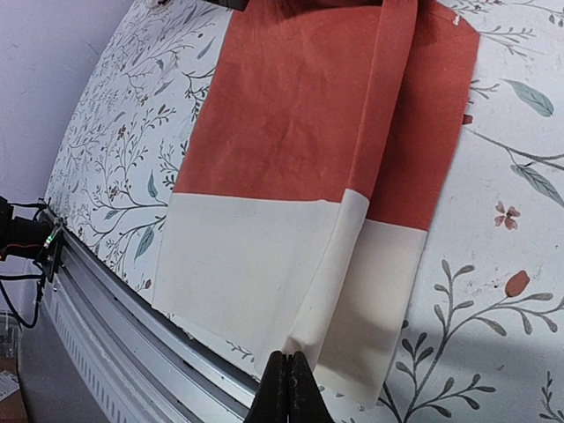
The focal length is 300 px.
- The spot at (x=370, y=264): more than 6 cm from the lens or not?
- yes
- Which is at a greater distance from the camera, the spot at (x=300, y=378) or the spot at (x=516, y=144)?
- The spot at (x=516, y=144) is further away.
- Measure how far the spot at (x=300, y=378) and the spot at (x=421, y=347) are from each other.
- They're about 5.4 cm apart.
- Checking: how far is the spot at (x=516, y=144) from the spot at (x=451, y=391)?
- ~10.0 cm
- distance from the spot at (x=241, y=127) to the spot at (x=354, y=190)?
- Best guess: 9.4 cm.
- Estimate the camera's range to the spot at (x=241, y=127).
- 17.9 cm or so.
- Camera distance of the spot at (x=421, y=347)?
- Estimated at 9.7 cm.
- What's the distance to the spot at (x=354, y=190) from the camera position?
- Looks like 11.5 cm.
